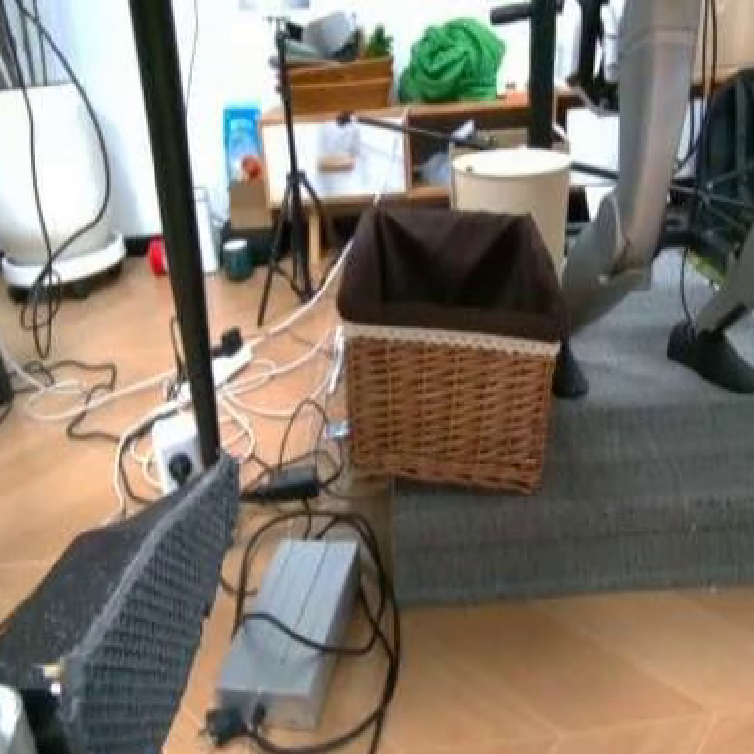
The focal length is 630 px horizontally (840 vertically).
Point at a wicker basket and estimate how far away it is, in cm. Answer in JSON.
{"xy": [451, 407], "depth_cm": 91.3}
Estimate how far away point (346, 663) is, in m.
0.891
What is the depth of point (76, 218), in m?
2.092
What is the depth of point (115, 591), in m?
0.081
